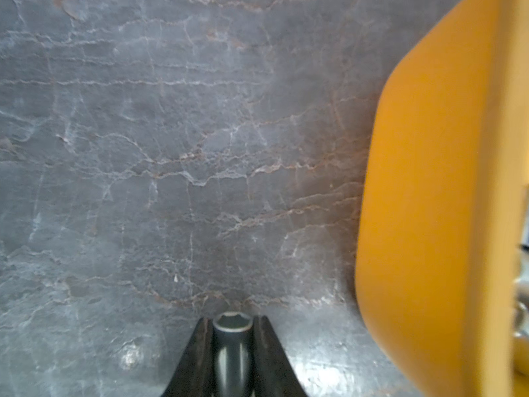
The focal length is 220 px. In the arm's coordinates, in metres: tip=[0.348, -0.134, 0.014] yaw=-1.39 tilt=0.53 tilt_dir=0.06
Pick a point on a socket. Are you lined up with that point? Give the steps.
Socket: at (231, 343)
Going straight down, the gripper lands at: (232, 326)
Gap right in the picture: about -0.001 m
Gap up in the picture: about 0.003 m
Picture right, in the arm's axes = (cos(yaw), sin(yaw)) = (cos(-1.39), sin(-1.39)) = (0.180, -0.984)
Picture up, in the arm's axes = (-sin(yaw), cos(yaw)) = (0.984, 0.180)
Move = gap right * picture right + gap up * picture up = -0.001 * (0.180, -0.984) + 0.003 * (0.984, 0.180) = (0.003, 0.002) m
New position = tip + move = (0.348, -0.134) + (0.003, 0.002) = (0.351, -0.132) m
Length of the move = sqrt(0.003^2 + 0.002^2) = 0.004 m
Lined up (within 0.02 m)? 0.004 < 0.02, so yes
